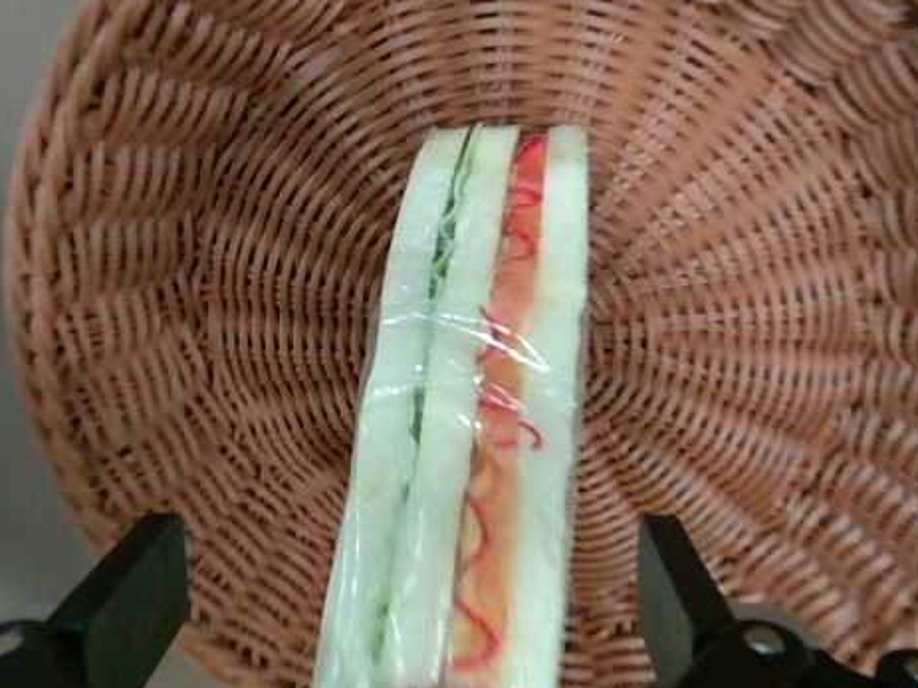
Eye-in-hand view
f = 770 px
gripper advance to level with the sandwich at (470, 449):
8 mm
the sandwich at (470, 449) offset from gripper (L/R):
11 mm to the right
